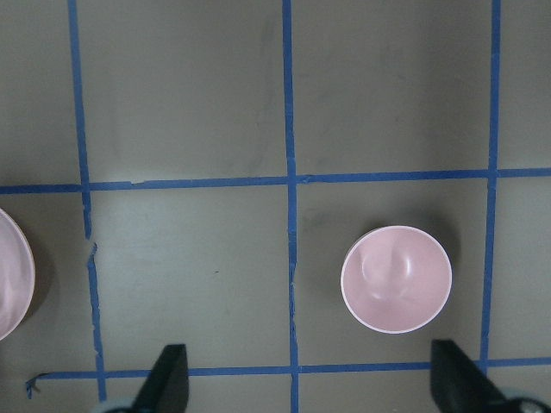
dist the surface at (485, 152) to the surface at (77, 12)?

about 49.5 cm

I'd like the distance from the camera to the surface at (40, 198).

about 47.7 cm

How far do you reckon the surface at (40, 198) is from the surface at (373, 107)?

about 40.7 cm

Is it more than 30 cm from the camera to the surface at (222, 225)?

yes

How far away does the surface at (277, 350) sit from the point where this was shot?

about 50.3 cm

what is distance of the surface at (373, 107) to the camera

about 46.3 cm

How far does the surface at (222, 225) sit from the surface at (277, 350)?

about 17.3 cm

